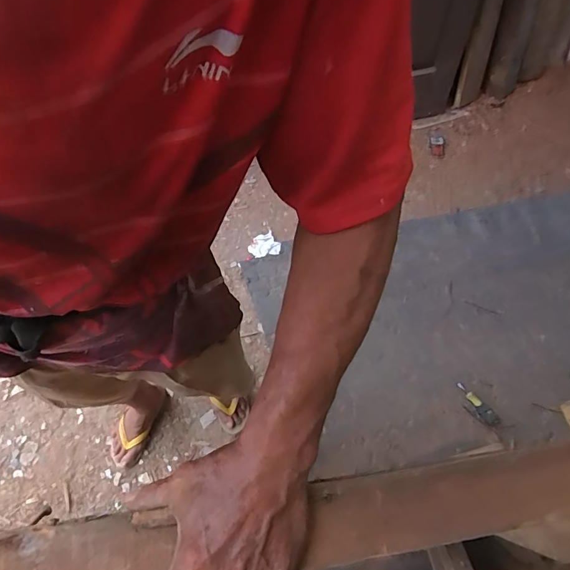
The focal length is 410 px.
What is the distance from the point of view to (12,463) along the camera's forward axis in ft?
3.519

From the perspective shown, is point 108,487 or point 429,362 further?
point 429,362

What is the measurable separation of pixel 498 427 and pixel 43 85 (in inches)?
52.42

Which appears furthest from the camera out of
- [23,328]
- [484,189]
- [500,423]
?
[484,189]

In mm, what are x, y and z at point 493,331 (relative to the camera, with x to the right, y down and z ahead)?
(662, 153, 1336)

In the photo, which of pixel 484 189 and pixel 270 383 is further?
pixel 484 189

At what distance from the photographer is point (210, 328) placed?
0.523 m

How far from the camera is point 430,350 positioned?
130.3 cm

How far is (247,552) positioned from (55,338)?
24.4cm

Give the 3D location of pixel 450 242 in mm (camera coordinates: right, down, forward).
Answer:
(585, -148, 1494)

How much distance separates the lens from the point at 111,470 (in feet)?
3.569

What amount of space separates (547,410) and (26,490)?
1479 millimetres

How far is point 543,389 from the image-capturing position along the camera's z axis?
1.266 m

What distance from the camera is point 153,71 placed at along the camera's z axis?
6.96 inches

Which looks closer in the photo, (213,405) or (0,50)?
(0,50)

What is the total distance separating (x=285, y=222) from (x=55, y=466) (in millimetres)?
1031

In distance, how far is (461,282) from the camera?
1412 mm

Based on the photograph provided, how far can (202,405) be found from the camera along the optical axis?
1192 millimetres

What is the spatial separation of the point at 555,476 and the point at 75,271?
16.66 inches

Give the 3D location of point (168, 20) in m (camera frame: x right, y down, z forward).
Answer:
(-0.048, -0.108, 0.166)

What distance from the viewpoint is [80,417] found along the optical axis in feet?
3.739

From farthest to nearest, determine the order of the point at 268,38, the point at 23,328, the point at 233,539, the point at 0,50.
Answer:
the point at 23,328 → the point at 233,539 → the point at 268,38 → the point at 0,50

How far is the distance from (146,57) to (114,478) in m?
1.182
